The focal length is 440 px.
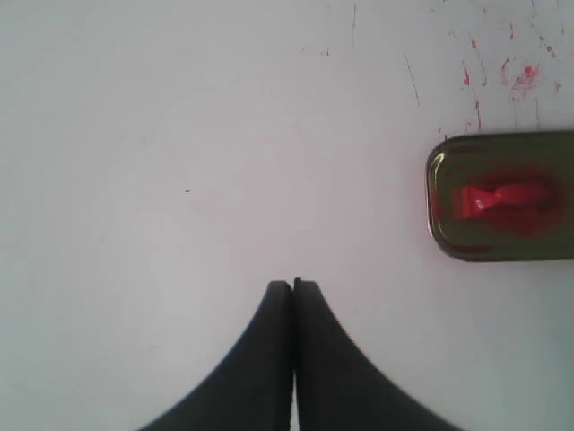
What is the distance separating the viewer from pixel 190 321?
30.6cm

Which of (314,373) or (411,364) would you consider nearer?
(314,373)

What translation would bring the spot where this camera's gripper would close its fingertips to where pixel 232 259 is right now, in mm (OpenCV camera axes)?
(-39, 13, 190)

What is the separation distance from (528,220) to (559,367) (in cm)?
9.6

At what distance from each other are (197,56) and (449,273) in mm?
238

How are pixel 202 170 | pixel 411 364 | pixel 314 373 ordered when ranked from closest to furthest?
pixel 314 373, pixel 411 364, pixel 202 170

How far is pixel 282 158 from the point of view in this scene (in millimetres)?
317

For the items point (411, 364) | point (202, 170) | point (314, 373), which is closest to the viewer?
point (314, 373)

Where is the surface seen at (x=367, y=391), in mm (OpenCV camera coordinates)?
(13, 30, 68)

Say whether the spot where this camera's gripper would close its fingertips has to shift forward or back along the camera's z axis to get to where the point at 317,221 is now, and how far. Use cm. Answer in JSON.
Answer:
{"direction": "forward", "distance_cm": 18.9}

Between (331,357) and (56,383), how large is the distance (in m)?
0.30

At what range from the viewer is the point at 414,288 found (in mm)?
299

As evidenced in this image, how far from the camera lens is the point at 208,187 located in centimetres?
31.8

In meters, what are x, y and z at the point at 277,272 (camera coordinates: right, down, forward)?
(-0.006, 0.053, 0.306)

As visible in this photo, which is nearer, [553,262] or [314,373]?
[314,373]

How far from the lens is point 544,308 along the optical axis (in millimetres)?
293

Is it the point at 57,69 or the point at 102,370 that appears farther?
the point at 57,69

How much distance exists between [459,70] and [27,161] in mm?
322

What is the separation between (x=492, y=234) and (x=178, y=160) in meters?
0.22

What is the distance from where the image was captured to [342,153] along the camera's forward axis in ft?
1.03

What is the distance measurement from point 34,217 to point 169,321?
0.13 meters

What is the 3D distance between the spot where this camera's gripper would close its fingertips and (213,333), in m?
0.20

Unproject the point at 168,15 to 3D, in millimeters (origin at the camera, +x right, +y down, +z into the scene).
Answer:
(-90, -137, 339)

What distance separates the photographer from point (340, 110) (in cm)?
31.8

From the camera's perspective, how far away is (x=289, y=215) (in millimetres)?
311

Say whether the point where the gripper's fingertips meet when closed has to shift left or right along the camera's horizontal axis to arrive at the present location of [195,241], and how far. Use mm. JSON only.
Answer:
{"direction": "left", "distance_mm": 66}

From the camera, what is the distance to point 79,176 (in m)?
0.33
